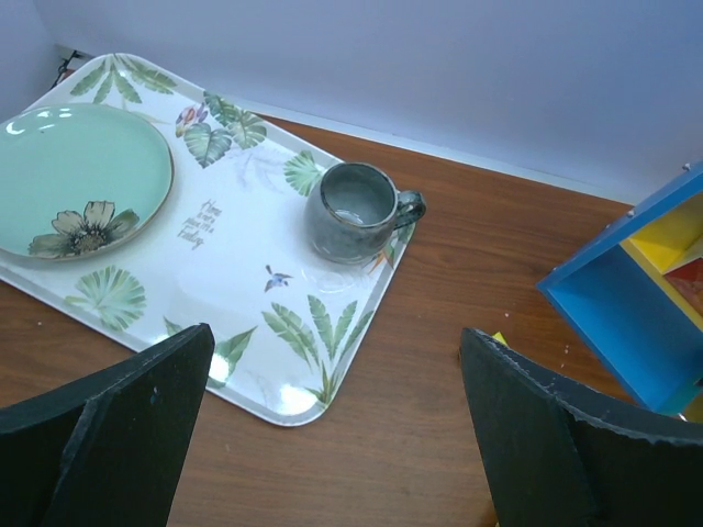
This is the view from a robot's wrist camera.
Distance the end effector must still advance to come level with the grey mug @ (x=355, y=208)? Give it in cm. Round it. Spell it out.
Twenty-eight centimetres.

Looking at this frame, should the TCP go left to align with the floral tray @ (x=223, y=258)? Reply YES or NO.
YES.

If we only count the gripper's forward direction, how far is the green plate @ (x=86, y=176) from the fingertips? Give it in cm. Round it. Spell it out.
Thirty centimetres.

How far ahead of the fingertips, along the gripper's axis, is the floral tray @ (x=223, y=258)? Give it in cm. Round it. Spell it out.
Twenty-three centimetres.

Measure the sideways offset of the green plate @ (x=86, y=176) from the jaws. Give it in cm. Round it. Spell it out.
Twenty-eight centimetres left.

